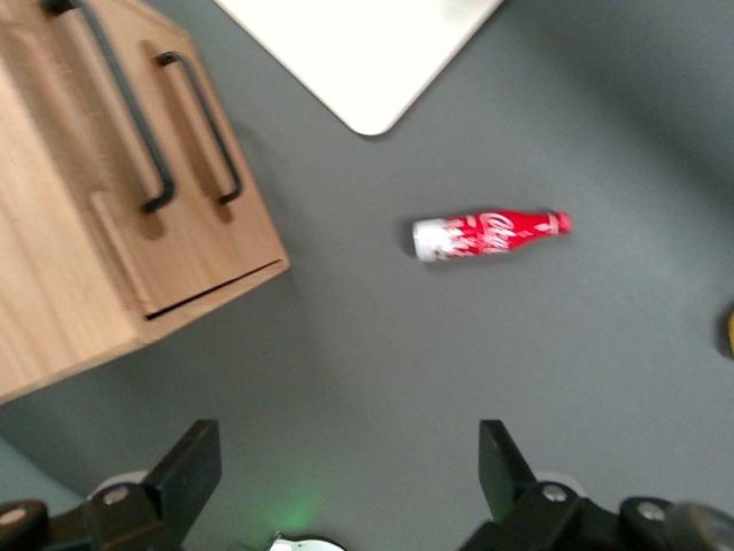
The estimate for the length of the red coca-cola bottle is 19.4 cm.
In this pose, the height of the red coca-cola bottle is 5.1 cm.
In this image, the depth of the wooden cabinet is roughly 33.8 cm.
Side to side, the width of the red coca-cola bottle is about 5.2 cm.
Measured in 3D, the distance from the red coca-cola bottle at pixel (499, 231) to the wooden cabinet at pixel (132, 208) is 39.6 cm.
